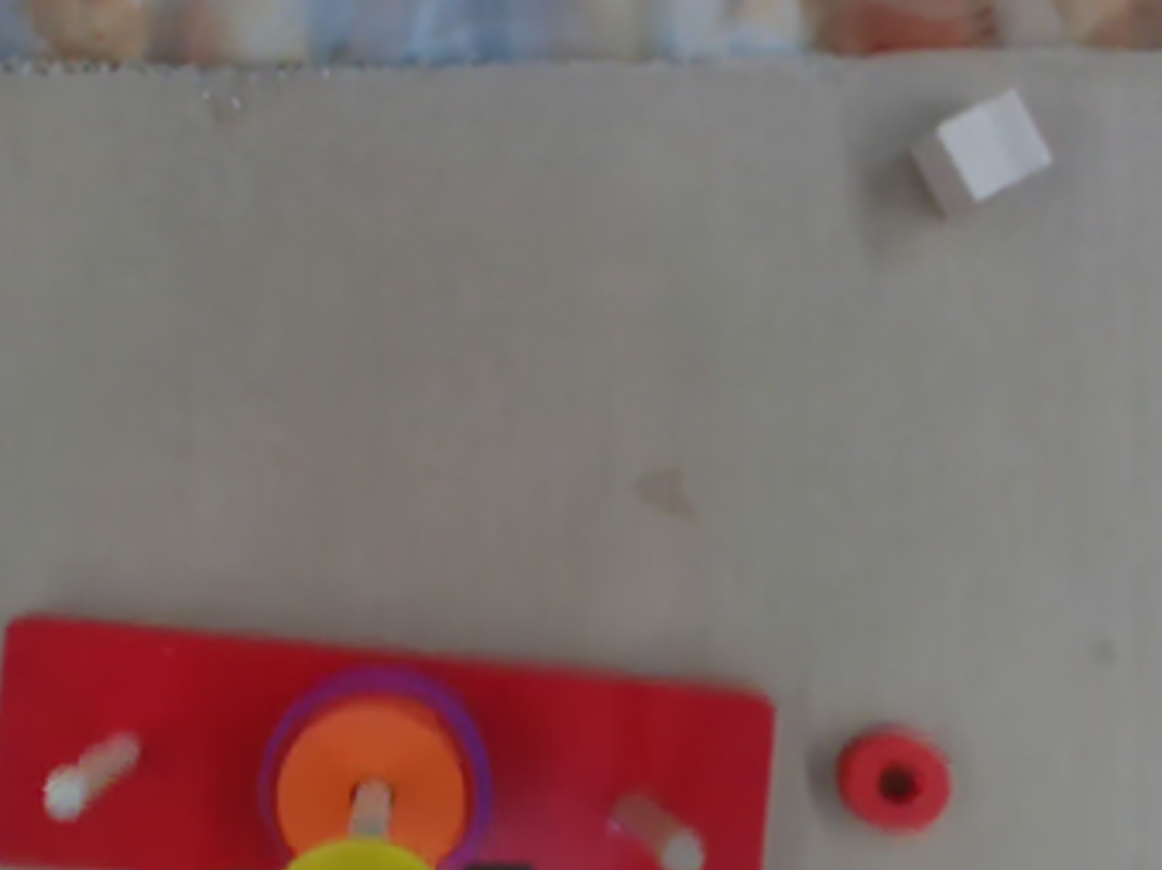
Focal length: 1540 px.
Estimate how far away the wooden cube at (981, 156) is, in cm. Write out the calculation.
Actual span ≈ 1.9 cm
Opposite edges: (960, 115), (1000, 191)
Span in the image = sqrt((1000 - 960)^2 + (191 - 115)^2) = 86 px
Distance from the camera = focal length * actual span / span in the image = 1540 * 1.9 / 86 = 34.0 cm
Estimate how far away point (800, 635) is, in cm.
36.5
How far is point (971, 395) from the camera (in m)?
0.37
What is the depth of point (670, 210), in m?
0.37
